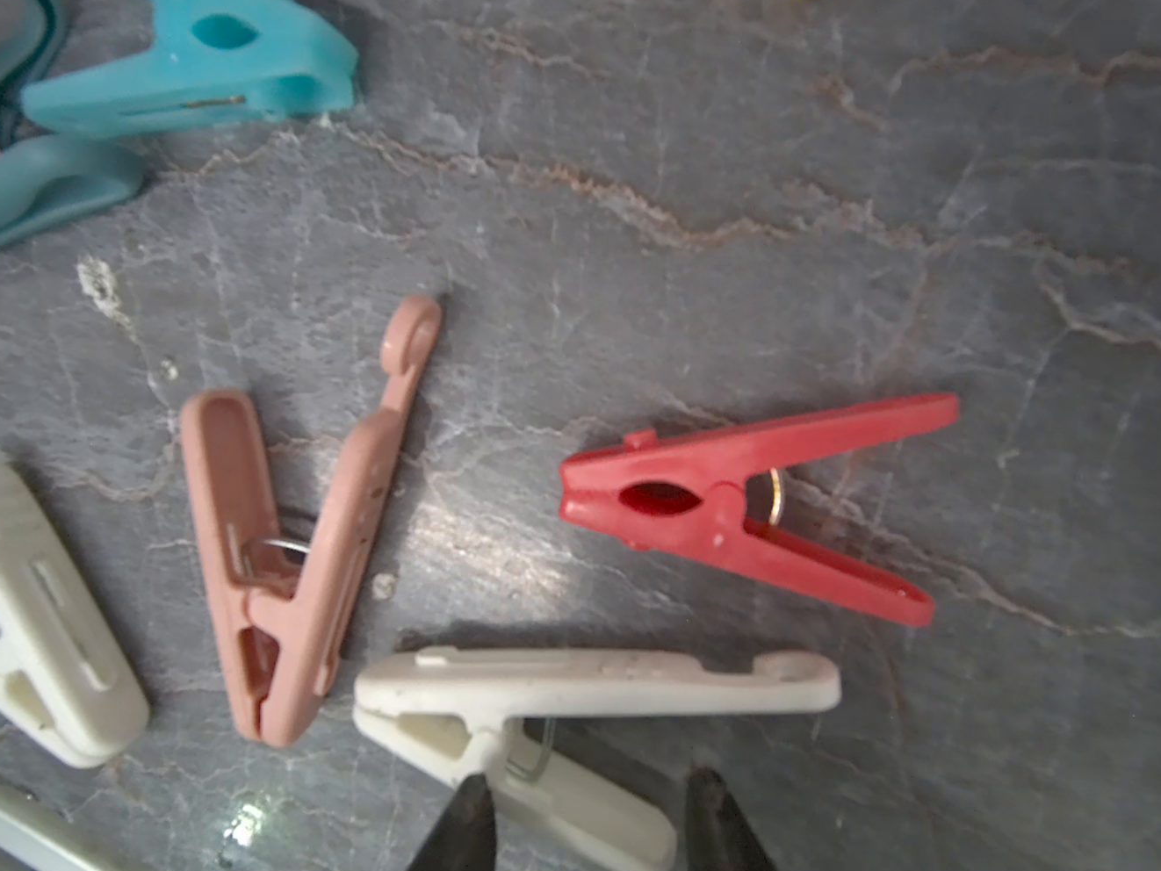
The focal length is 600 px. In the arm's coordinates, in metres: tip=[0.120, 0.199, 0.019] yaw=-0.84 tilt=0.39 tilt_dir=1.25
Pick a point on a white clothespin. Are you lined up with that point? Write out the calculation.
White clothespin: at (589, 681)
Going straight down, the gripper lands at: (588, 789)
Gap right in the image ~ 0.000 m
Gap up in the image ~ 0.020 m
Image right, in the arm's axes = (cos(yaw), sin(yaw)) = (cos(-0.84), sin(-0.84)) = (0.667, -0.745)
Image up, in the arm's axes = (-sin(yaw), cos(yaw)) = (0.745, 0.667)
Move = gap right * image right + gap up * image up = 0.000 * (0.667, -0.745) + 0.020 * (0.745, 0.667) = (0.015, 0.013) m
Target = tip + move = (0.120, 0.199) + (0.015, 0.013) = (0.135, 0.212) m
Distance to move = sqrt(0.015**2 + 0.013**2) = 0.01985 m
Lined up (within 0.02 m)? 0.01985 < 0.02, so yes
